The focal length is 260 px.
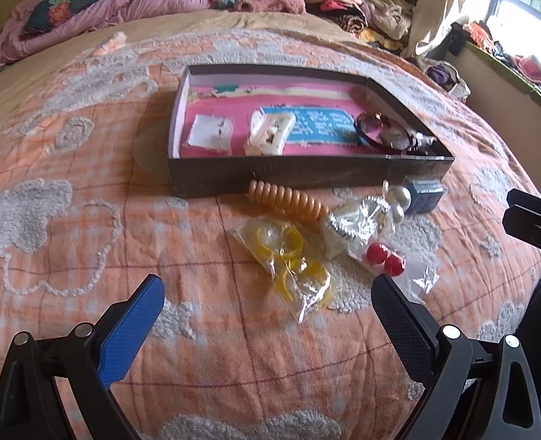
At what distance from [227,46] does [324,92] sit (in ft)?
1.02

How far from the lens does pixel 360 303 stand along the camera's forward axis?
0.17 metres

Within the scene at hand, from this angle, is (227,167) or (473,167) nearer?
(227,167)

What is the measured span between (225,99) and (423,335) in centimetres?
33.2

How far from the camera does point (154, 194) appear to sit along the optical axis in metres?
0.20

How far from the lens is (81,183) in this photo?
19.0 cm

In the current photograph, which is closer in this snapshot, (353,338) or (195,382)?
(195,382)

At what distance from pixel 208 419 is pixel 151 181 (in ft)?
0.62

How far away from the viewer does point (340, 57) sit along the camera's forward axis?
555mm

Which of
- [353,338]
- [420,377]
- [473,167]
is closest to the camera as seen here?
[420,377]

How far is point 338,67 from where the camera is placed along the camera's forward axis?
48.3cm

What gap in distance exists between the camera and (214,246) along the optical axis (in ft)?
0.58

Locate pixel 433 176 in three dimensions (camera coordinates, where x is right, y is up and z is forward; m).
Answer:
(0.189, 0.048, 0.249)

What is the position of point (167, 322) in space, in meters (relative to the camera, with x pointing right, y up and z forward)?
(-0.064, -0.065, 0.142)

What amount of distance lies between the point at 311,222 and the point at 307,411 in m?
0.13

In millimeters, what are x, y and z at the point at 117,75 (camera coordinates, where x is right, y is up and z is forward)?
(-281, 263, 352)

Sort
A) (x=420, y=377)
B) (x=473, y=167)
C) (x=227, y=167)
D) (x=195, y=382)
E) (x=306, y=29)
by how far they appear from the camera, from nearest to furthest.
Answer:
(x=420, y=377) < (x=195, y=382) < (x=227, y=167) < (x=473, y=167) < (x=306, y=29)

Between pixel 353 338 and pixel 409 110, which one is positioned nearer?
pixel 353 338

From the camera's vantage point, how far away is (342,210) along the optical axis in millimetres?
176

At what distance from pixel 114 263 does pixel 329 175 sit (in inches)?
7.27

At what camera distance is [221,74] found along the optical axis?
1.057 feet

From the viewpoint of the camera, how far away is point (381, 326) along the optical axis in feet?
0.52
